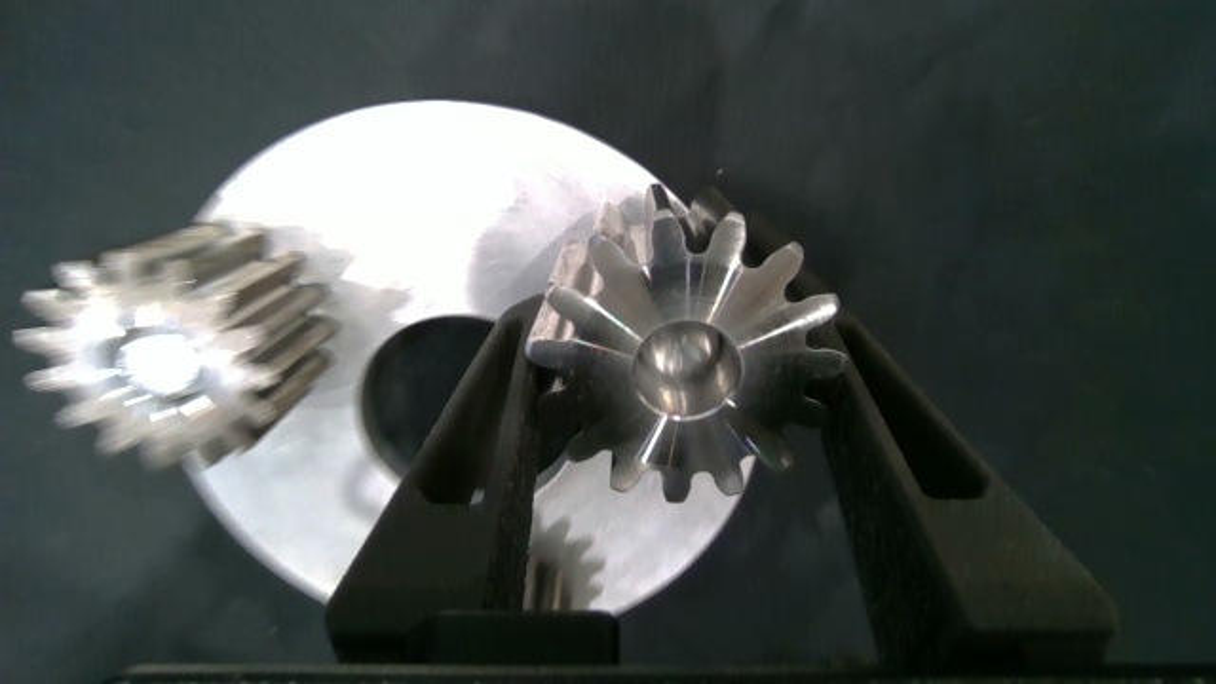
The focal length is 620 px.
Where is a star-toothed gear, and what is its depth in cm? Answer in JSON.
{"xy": [179, 341], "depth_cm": 11.2}
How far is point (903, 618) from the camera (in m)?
0.076
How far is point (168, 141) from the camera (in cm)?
12.5
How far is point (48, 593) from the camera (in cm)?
16.8
